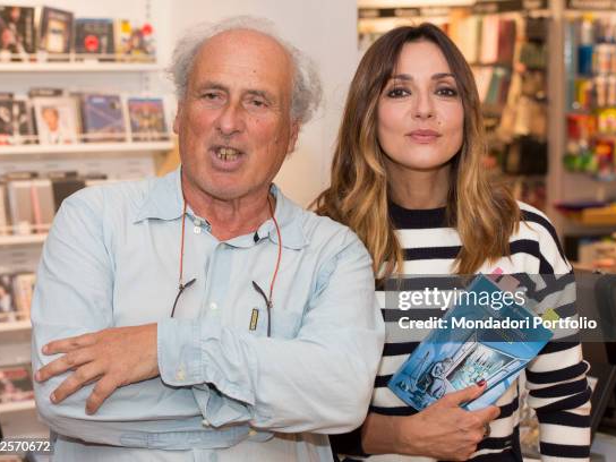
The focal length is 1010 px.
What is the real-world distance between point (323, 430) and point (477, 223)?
2.25 feet

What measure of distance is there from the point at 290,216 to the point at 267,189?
0.25 ft

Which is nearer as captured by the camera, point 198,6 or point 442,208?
point 442,208

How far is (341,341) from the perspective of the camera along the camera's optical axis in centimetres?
191

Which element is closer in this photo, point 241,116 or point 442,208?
point 241,116

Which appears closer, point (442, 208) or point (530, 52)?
point (442, 208)

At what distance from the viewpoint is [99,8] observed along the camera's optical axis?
5.38 metres

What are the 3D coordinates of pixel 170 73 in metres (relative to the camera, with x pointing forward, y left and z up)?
(2.23, 0.30, 0.35)

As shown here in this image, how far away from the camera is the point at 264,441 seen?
6.52ft

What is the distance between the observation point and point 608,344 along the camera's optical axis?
2877 mm

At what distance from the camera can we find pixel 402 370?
218 centimetres

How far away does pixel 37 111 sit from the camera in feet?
16.7

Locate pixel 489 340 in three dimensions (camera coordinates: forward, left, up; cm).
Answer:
(209, -38, -23)

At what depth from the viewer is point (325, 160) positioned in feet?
13.0

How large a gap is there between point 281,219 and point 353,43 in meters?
2.12

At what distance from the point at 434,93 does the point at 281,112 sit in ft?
1.44

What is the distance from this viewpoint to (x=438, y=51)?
2.36 m

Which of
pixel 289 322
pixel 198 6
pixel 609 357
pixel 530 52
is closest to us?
pixel 289 322

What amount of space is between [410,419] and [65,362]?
0.78 meters

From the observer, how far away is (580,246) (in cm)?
818

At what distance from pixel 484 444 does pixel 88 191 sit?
1.03 m

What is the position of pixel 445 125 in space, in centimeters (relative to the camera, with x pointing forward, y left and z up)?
(231, -31, 24)

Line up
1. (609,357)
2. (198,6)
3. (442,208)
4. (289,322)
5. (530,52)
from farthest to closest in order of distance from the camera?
(530,52)
(198,6)
(609,357)
(442,208)
(289,322)
